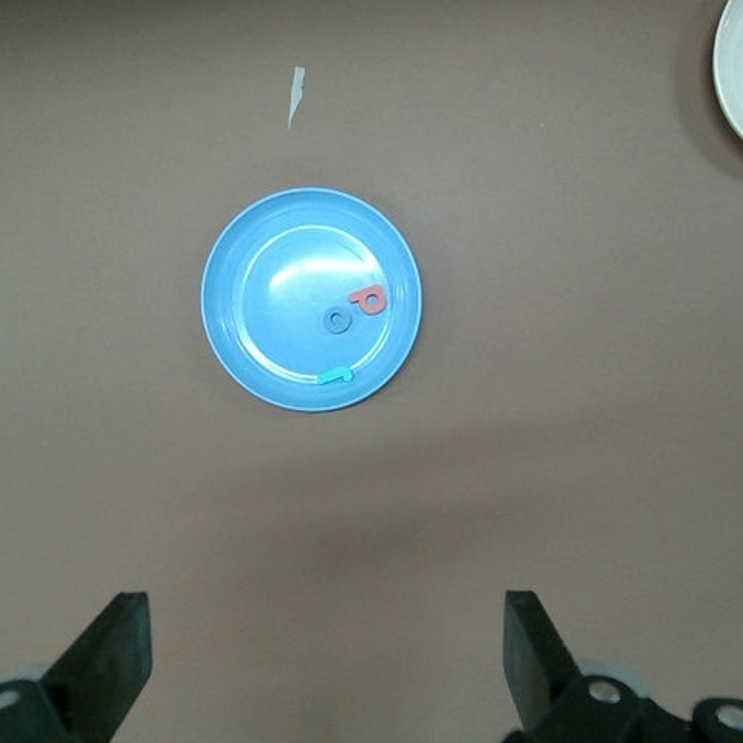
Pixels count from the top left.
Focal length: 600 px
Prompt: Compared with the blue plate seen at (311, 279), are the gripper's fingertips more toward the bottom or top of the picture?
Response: Bottom.

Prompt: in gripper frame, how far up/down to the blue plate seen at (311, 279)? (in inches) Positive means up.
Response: 4.7

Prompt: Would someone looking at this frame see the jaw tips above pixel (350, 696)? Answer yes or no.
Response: Yes.

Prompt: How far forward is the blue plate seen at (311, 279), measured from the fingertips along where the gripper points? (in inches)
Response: 15.7

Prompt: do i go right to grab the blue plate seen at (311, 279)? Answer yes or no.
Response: No.

